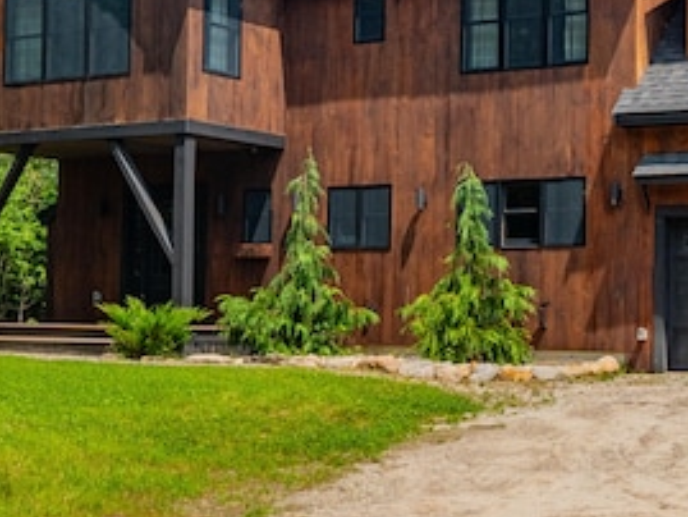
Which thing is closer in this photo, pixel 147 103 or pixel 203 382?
pixel 203 382

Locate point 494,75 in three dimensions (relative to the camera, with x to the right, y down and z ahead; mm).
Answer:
(2246, -2723, 23049)

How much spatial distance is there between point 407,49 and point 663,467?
12080 mm

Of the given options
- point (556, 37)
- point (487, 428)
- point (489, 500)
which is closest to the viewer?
point (489, 500)

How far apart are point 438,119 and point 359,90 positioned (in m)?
1.56

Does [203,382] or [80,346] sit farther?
[80,346]

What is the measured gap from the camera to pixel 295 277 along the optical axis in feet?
74.7

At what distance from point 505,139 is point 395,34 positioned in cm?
264

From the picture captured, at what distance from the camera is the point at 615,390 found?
61.0 ft

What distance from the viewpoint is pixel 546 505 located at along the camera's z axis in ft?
36.9

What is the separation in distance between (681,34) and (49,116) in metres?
10.1

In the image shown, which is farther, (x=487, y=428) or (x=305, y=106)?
(x=305, y=106)

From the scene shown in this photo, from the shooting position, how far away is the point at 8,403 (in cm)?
1452

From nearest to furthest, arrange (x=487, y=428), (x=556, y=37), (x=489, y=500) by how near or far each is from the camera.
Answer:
(x=489, y=500), (x=487, y=428), (x=556, y=37)

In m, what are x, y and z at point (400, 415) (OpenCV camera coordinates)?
(0.57, 1.59, 15.79)

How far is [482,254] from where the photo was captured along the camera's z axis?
21425 millimetres

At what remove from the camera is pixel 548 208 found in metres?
22.5

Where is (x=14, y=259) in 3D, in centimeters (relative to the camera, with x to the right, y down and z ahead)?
(-638, 2, 3009)

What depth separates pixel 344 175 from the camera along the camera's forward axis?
24534 mm

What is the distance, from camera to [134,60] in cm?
2405

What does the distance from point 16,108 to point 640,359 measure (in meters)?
11.0

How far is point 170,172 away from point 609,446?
46.3 ft

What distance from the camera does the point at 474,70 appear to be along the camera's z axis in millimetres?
23265
